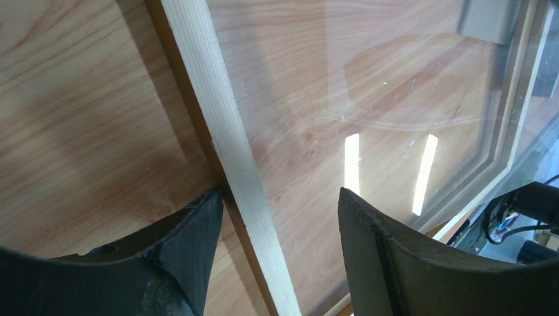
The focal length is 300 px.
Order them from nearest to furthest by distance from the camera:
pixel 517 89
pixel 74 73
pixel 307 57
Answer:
1. pixel 74 73
2. pixel 307 57
3. pixel 517 89

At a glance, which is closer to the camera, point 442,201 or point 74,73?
point 74,73

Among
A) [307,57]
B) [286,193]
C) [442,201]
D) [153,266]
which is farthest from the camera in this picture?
[442,201]

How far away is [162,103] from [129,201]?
4.4 centimetres

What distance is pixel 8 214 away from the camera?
0.339 feet

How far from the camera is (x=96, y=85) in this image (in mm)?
107

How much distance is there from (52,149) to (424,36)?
9.37 inches

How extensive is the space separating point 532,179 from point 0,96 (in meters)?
0.727

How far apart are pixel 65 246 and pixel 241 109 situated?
3.68 inches

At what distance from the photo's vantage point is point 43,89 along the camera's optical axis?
9.9 cm

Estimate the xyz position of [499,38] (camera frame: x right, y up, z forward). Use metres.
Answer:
(0.226, 0.123, 0.300)

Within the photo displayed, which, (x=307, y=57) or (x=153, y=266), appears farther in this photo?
(x=307, y=57)

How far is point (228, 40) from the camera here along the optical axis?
13.1 cm

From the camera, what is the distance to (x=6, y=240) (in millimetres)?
105

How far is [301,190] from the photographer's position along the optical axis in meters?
0.191

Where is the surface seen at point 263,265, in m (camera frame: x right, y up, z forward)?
(-0.009, -0.065, 0.180)

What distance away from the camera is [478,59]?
0.286 m

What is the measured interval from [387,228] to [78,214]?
0.379 feet

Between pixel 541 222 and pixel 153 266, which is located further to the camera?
pixel 541 222

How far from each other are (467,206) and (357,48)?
334 millimetres

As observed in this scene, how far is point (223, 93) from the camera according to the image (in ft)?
0.429

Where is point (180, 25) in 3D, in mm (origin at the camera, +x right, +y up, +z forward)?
(-37, 50, 112)

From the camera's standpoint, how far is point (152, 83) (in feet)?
0.389
